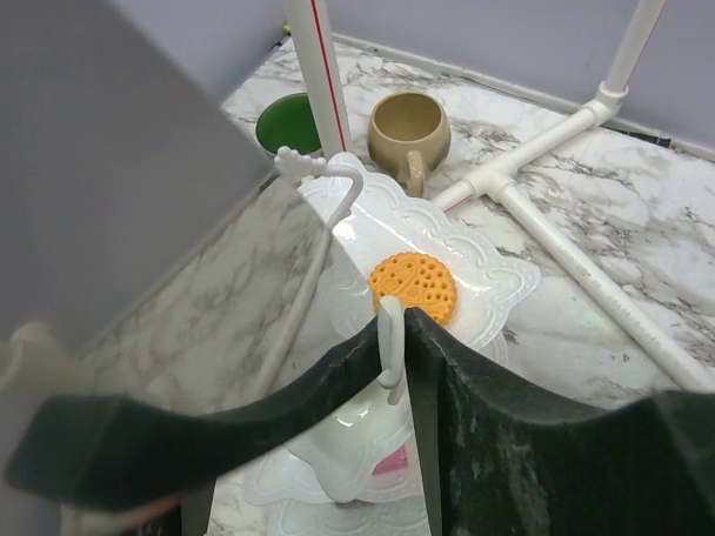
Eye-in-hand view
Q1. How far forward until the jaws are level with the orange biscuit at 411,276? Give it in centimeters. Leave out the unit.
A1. 6.8

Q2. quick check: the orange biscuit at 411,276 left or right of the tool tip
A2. right

